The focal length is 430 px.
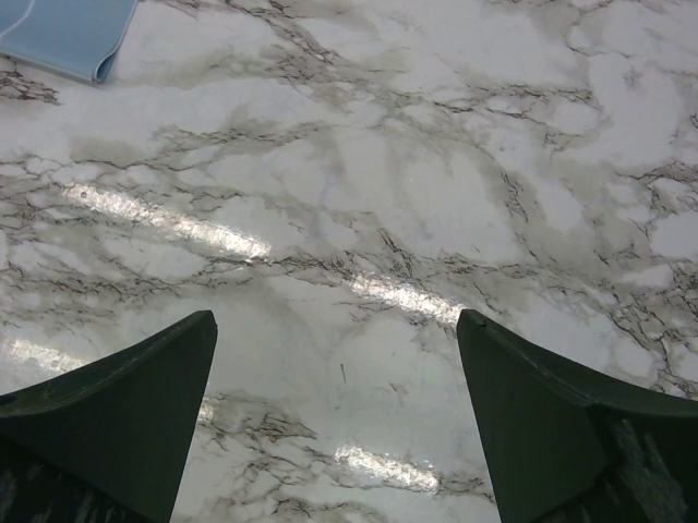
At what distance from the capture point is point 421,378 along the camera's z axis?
30.8cm

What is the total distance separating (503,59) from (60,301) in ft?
1.241

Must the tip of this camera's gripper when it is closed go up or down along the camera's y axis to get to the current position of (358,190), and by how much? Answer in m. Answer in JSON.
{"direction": "up", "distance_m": 0.074}

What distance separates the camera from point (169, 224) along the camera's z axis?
12.22 inches

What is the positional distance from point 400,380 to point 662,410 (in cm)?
25.4

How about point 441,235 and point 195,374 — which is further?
point 441,235

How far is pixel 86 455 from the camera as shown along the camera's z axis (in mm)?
78

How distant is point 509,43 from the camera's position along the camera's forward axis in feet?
1.100

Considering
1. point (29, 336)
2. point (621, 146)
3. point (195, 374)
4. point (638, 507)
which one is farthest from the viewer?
point (621, 146)

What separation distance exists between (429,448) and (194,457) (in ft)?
0.542

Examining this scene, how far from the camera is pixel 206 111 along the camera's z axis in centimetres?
31.9

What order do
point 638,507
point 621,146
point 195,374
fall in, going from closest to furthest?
point 638,507 < point 195,374 < point 621,146

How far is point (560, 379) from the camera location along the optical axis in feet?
0.277

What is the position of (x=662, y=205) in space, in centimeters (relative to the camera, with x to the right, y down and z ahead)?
(24.1, -4.5, 32.9)

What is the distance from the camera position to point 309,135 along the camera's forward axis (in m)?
0.321

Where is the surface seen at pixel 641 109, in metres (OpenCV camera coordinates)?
(0.230, -0.122, 0.335)

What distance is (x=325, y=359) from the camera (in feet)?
1.006

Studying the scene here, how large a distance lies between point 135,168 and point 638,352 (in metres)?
0.398

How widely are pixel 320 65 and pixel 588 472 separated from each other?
324 mm

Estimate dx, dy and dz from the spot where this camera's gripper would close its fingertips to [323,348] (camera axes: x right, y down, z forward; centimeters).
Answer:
(-1.4, 4.1, 15.8)

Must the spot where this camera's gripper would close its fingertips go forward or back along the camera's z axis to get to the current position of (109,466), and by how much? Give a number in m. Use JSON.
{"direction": "back", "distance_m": 0.063}

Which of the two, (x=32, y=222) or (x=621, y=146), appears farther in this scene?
(x=621, y=146)

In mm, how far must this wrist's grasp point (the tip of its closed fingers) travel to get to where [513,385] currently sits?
67

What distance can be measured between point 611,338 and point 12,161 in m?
0.461

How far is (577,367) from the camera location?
0.091 m

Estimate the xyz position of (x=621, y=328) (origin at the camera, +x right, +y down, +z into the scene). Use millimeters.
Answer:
(202, 49, 318)

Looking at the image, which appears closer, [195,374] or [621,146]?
[195,374]
